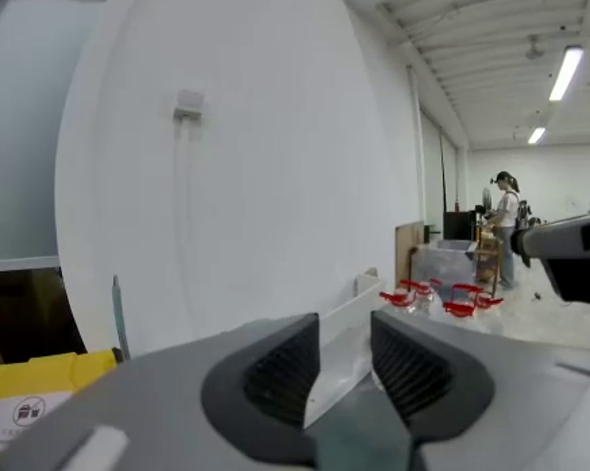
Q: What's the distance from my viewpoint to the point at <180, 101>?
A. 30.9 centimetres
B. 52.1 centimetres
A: B. 52.1 centimetres
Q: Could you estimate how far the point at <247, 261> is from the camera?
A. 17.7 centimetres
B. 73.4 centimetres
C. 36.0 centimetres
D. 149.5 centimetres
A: B. 73.4 centimetres
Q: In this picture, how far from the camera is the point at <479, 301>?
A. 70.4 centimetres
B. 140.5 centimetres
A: A. 70.4 centimetres
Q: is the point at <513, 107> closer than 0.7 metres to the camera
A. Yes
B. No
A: B. No
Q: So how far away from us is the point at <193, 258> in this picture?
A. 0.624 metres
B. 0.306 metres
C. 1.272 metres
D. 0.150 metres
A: A. 0.624 metres
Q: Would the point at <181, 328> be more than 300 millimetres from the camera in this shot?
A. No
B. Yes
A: B. Yes
